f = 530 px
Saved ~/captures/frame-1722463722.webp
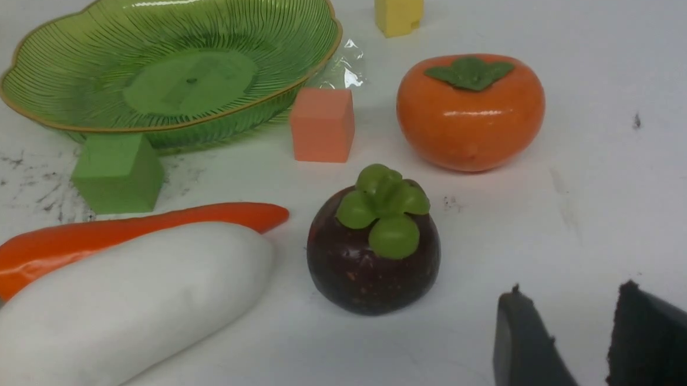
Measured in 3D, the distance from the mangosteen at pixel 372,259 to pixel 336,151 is 13 centimeters.
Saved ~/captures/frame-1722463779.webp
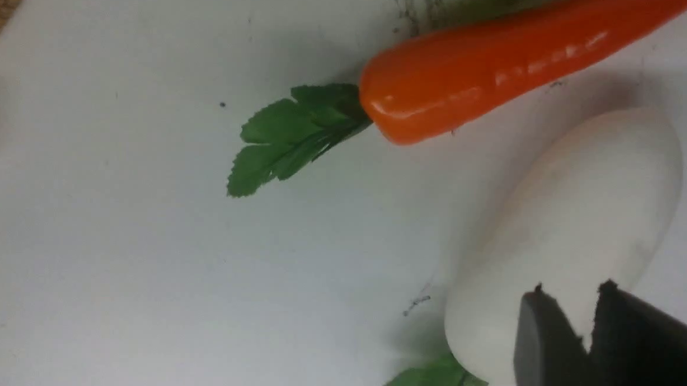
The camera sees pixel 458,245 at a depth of 25 centimeters.
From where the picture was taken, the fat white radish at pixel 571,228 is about 19 centimeters away.
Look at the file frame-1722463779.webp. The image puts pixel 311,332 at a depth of 27 centimeters.
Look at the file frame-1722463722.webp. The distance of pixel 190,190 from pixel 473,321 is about 19 centimeters.
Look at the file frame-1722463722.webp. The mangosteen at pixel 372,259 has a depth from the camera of 22 centimeters.
